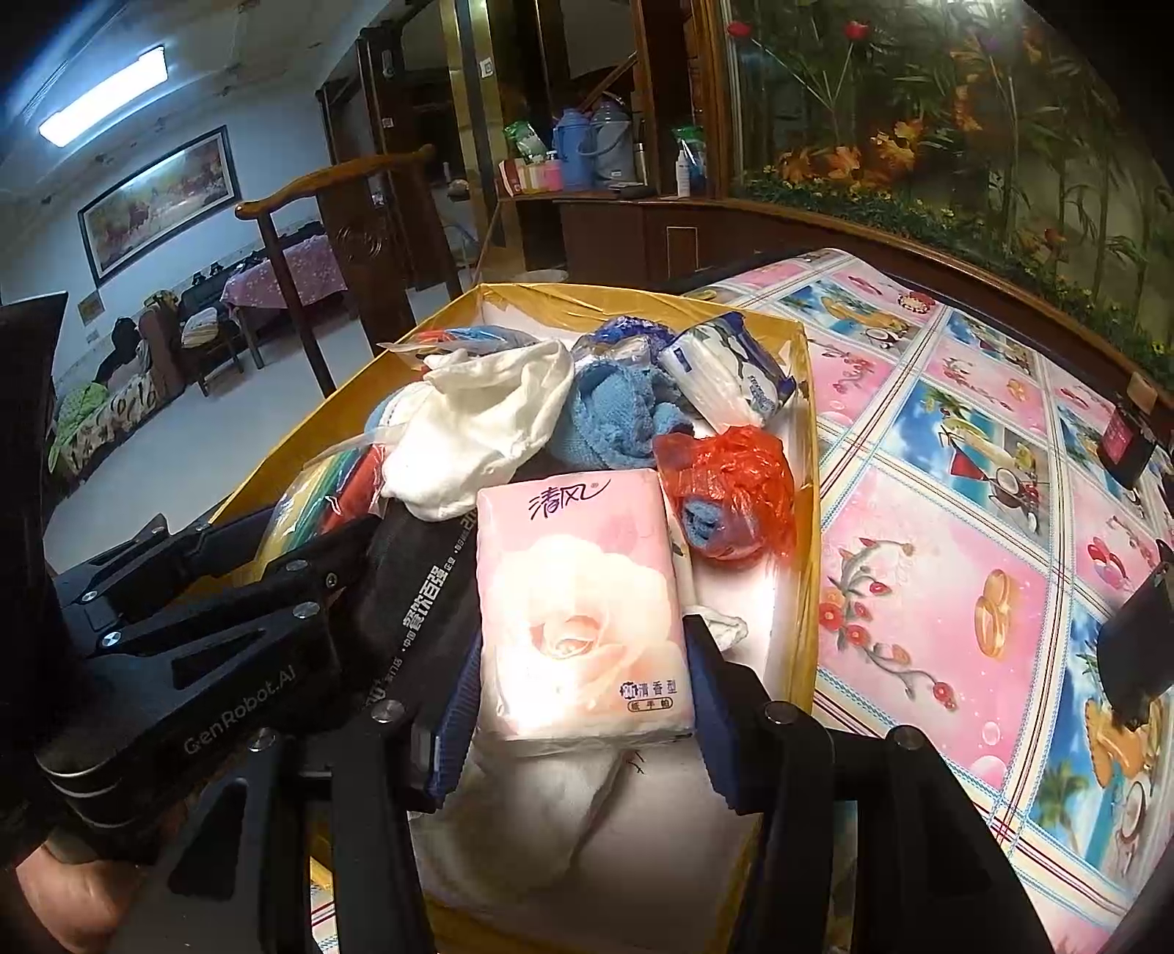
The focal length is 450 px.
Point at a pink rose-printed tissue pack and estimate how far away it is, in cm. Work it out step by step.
Position in the image: (580, 610)
Edge pixels: (481, 616), (678, 601)
Span in pixels = √((678 − 481)² + (616 − 601)²) = 198 px
True span ≈ 4.9 cm
Depth = focal length × true span / span in pixels = 450 × 4.9 / 198 = 11.1 cm
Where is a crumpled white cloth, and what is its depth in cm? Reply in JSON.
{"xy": [485, 426], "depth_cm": 15.4}
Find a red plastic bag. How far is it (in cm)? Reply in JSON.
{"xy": [734, 485], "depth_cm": 14.9}
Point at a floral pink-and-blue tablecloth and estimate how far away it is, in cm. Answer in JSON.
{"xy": [954, 551], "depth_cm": 15.8}
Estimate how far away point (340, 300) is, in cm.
299.2
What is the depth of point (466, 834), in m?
0.102
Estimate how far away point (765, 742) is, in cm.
6.9
